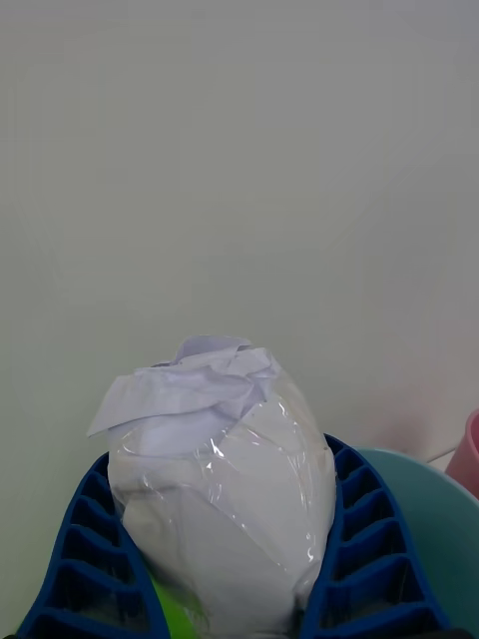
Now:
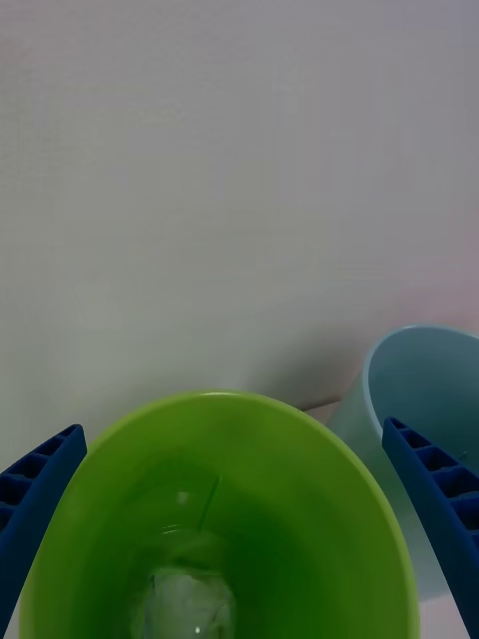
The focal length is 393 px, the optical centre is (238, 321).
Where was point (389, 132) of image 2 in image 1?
[281, 295]
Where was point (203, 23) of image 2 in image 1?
[109, 257]
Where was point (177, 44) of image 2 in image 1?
[91, 273]
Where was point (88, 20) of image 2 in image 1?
[21, 273]
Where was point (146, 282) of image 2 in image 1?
[88, 445]
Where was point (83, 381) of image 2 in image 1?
[35, 546]
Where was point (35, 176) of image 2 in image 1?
out of view
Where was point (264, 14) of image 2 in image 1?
[156, 243]
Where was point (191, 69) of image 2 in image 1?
[104, 286]
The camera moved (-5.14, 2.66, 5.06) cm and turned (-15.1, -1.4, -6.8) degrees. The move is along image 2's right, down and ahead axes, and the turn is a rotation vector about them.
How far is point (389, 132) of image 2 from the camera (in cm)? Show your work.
Match in image 1: (281, 295)
Lens distortion: small
With the camera's turn undone = (281, 295) rotated by (15.1, 1.4, 6.8) degrees = (303, 193)
Shift in x = 303 − 389 = -86 px
Pixels from centre = 303 − 238 = 65 px
Depth = (focal length × move right − pixels from centre × move ahead) ÷ shift = (393 × (-5.14) − 65 × 5.06) ÷ (-86) = (-2020.02 − 328.9) ÷ (-86) = -2348.92 ÷ (-86) = 27.3 cm
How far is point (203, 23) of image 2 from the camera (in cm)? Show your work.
Match in image 1: (109, 257)
Lens distortion: small
With the camera's turn undone = (109, 257) rotated by (15.1, 1.4, 6.8) degrees = (124, 128)
Shift in y = 128 − 23 = 105 px
Pixels from centre = 128 − 321 = -193 px
Depth = (focal length × move down − pixels from centre × move ahead) ÷ shift = (393 × 2.66 − (-193) × 5.06) ÷ 105 = (1045.38 − (-976.58)) ÷ 105 = 2021.96 ÷ 105 = 19.3 cm
